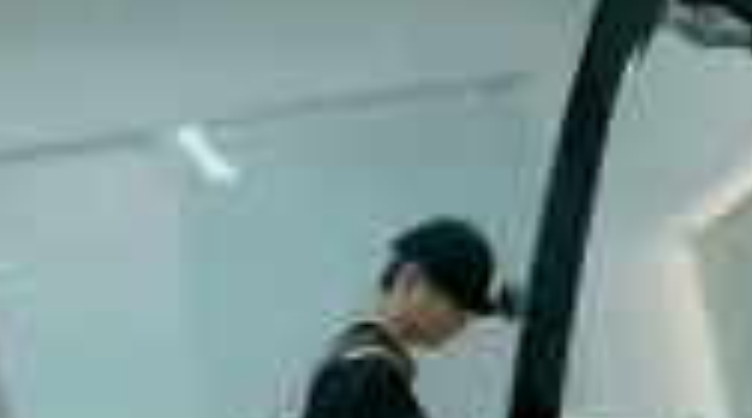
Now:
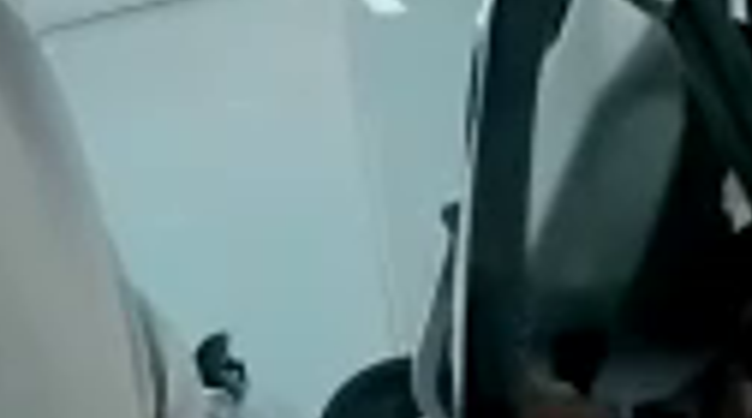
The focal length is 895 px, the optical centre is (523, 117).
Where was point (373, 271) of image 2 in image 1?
out of view
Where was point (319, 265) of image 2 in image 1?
out of view
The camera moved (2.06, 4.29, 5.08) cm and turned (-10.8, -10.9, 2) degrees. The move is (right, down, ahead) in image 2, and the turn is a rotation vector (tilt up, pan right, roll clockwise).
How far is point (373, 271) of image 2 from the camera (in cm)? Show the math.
Same point in image 1: out of view, so can't triangulate
Depth ≈ 279.9 cm
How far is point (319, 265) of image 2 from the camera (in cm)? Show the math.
Same point in image 1: out of view, so can't triangulate
Depth ≈ 282.8 cm
